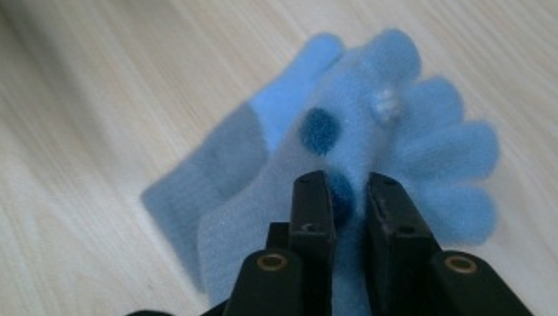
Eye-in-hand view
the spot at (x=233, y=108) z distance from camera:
19.5 centimeters
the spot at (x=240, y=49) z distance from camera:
20.3 centimeters
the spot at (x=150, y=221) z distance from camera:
18.3 centimeters
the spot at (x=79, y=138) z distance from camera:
19.8 centimeters
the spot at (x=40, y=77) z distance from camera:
21.0 centimeters
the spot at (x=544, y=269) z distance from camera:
15.9 centimeters
